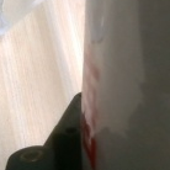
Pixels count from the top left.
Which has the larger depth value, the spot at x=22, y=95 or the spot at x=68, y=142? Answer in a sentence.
The spot at x=22, y=95 sits farther back.
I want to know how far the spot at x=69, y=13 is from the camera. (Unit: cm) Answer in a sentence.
I'd say 28.2 cm.
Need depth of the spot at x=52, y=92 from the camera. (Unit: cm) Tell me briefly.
Estimated at 22.1 cm.
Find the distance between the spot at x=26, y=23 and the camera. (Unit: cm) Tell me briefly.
Depth: 23.1 cm.
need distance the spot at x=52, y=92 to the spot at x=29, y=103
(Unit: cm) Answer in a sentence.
I get 2.6 cm.
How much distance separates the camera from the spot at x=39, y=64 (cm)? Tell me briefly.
22.4 cm from the camera.
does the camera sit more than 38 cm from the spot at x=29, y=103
Nope.
